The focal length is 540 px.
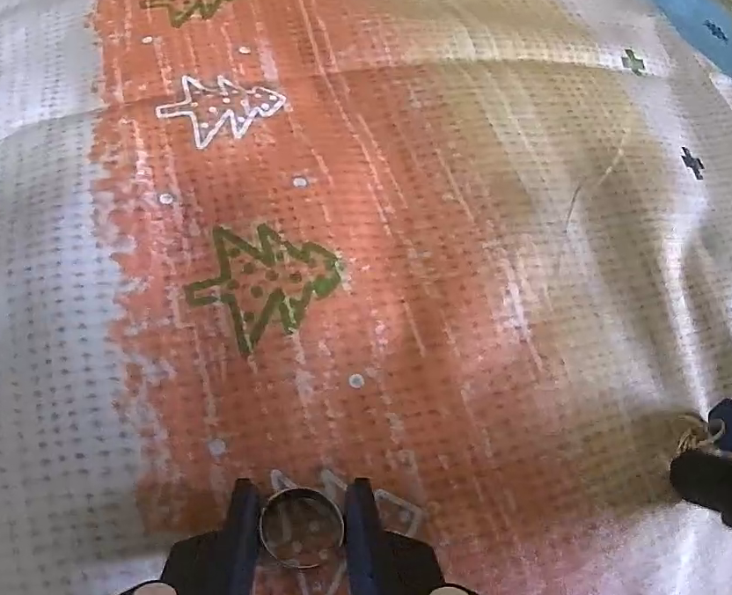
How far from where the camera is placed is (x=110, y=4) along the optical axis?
186 millimetres

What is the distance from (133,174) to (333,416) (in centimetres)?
9.3

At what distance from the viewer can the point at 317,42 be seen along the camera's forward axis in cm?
19.0

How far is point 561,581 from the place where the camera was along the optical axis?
0.121 meters

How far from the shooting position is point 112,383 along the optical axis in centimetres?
12.0

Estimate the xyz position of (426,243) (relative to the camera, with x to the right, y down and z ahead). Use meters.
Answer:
(0.018, -0.016, 0.159)

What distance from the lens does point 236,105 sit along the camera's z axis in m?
0.170

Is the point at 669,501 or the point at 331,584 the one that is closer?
the point at 331,584

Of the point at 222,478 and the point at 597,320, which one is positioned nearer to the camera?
the point at 222,478

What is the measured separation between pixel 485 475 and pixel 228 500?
65mm

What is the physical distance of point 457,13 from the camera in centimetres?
21.3

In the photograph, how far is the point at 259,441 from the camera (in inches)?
4.85

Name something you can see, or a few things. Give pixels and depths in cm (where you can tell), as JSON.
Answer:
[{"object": "soft bedspread", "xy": [10, 245], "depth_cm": 13.0}, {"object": "silver ring", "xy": [301, 531]}]

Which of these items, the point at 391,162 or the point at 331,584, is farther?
the point at 391,162

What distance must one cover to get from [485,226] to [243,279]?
0.249ft

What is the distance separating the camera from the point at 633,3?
26.3 cm

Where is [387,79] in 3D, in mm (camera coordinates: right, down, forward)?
(9, -80, 187)

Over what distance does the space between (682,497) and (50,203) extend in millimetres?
211
